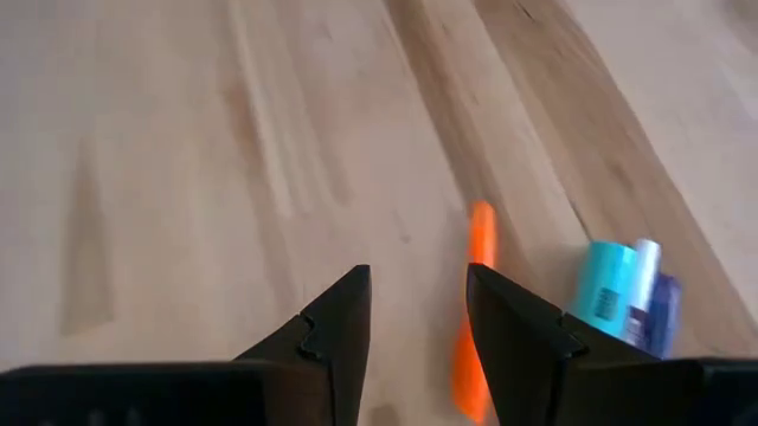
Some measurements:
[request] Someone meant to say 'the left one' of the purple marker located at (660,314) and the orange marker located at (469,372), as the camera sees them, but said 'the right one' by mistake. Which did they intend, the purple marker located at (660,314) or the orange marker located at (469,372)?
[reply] The orange marker
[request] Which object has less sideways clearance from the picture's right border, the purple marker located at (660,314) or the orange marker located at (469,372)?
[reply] The purple marker
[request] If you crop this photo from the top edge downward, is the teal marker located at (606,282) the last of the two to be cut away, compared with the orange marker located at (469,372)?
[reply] No
